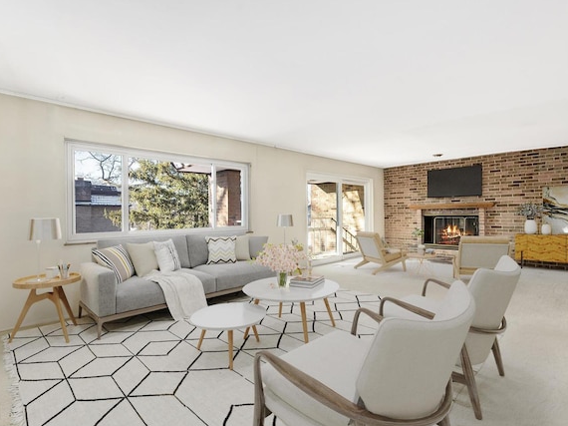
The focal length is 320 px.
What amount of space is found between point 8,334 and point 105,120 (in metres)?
2.61

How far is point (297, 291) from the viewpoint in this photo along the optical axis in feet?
10.2

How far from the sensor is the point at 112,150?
4.36 meters

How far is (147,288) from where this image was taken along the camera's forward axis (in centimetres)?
352

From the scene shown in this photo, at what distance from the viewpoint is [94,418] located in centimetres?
196

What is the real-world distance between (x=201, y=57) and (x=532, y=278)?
6281mm

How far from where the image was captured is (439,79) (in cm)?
313

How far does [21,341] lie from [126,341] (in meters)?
1.02

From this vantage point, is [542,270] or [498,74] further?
[542,270]

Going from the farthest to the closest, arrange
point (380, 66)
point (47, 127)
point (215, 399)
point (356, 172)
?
point (356, 172)
point (47, 127)
point (380, 66)
point (215, 399)

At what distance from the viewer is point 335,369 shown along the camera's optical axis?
5.11 ft

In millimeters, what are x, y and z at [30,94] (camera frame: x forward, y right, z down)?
(3605, -2757, -1293)

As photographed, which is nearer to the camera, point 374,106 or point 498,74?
point 498,74

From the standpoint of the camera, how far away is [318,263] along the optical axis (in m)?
7.20

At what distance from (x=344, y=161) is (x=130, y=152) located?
5.00 meters

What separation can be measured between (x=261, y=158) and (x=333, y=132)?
153cm

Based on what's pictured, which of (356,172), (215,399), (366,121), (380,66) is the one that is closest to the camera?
(215,399)

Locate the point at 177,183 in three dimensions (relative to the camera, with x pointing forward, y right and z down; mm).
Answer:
(5089, -1656, -470)

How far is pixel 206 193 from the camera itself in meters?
5.43

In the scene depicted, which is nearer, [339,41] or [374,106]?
[339,41]

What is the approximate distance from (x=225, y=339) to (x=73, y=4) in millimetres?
2837

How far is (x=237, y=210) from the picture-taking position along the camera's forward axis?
581cm

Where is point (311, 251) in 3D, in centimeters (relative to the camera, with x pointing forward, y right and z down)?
(727, 63, 88)
